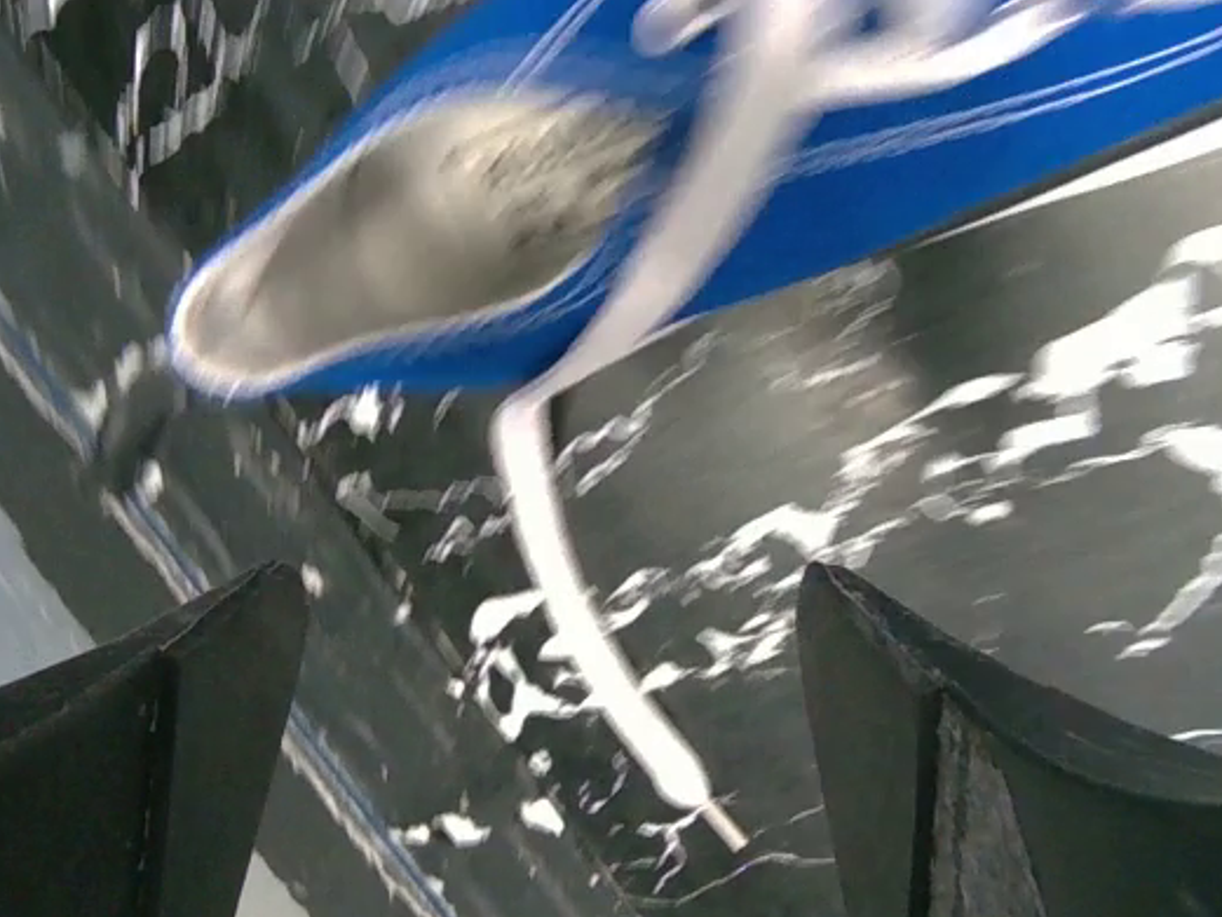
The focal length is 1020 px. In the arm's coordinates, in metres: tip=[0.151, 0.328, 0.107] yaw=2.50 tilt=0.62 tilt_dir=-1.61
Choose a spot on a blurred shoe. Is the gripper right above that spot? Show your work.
Blurred shoe: at (822, 148)
Going straight down, the gripper lands at: (706, 411)
Gap right in the picture ≈ 0.031 m
Gap up in the picture ≈ 0.061 m
Picture right, in the arm's axes = (cos(yaw), sin(yaw)) = (cos(2.50), sin(2.50)) = (-0.801, 0.598)
Picture up, in the arm's axes = (-sin(yaw), cos(yaw)) = (-0.598, -0.801)
Move = gap right × picture right + gap up × picture up = 0.031 × (-0.801, 0.598) + 0.061 × (-0.598, -0.801) = (-0.061, -0.030) m
Target = tip + move = (0.151, 0.328) + (-0.061, -0.030) = (0.090, 0.298) m
Distance to move = √((-0.061)² + (-0.030)²) = 0.068 m
Lined up (within 0.02 m)? 0.068 ≥ 0.02, so no
